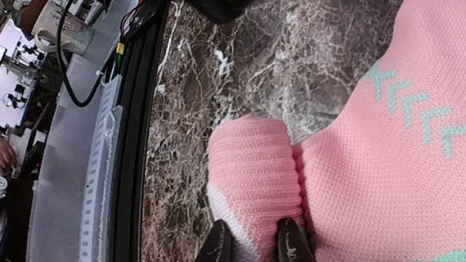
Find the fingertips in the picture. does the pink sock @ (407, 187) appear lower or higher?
higher

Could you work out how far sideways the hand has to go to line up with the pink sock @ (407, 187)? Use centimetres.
right 4.6

